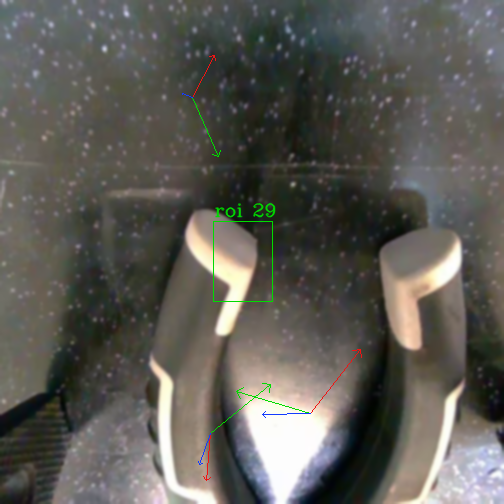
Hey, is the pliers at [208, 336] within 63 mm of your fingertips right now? yep
